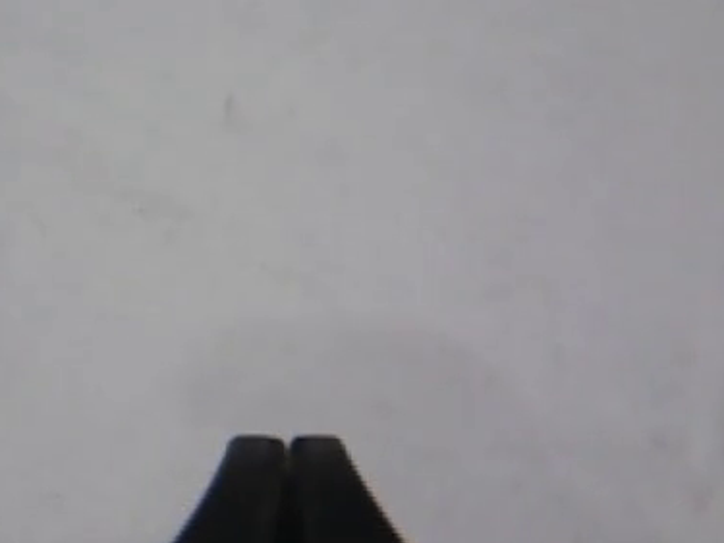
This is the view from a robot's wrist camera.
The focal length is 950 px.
Point [417, 169] lies at roughly 35.0 centimeters from the camera.
From the viewpoint of this photo, point [616, 354] is 32.5 centimeters away.
From the look of it, point [543, 514] is 28.0 centimeters from the camera.
The camera depth at point [269, 234] is 31.0 centimeters.
The actual distance between point [269, 234] and point [288, 93] is close to 6.9 centimeters.
A string stretched from point [89, 542] to point [543, 514] would measure 12.7 centimeters.
When point [89, 542] and point [74, 99] are compared by camera distance, the farther is point [74, 99].
